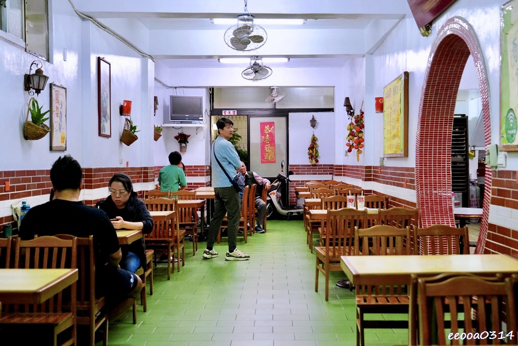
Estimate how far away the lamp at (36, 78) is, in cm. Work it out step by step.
Opposite edges: (37, 60), (37, 95)
True span ≈ 27.5 cm
Span in the image = 95 − 60 = 35 px
Focal length ≈ 650 px
Distance from the camera = focal length × true span ÷ span in the image = 650 × 27.5 ÷ 35 = 510.7 cm
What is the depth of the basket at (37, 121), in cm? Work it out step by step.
Opposite edges: (35, 98), (27, 140)
True span ≈ 34.4 cm
Span in the image = √((35 − 27)² + (140 − 98)²) = 43 px
Distance from the camera = focal length × true span ÷ span in the image = 650 × 34.4 ÷ 43 = 520.0 cm
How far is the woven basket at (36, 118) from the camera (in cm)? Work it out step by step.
Opposite edges: (34, 97), (26, 140)
True span ≈ 34.6 cm
Span in the image = √((34 − 26)² + (140 − 97)²) = 44 px
Distance from the camera = focal length × true span ÷ span in the image = 650 × 34.6 ÷ 44 = 511.1 cm
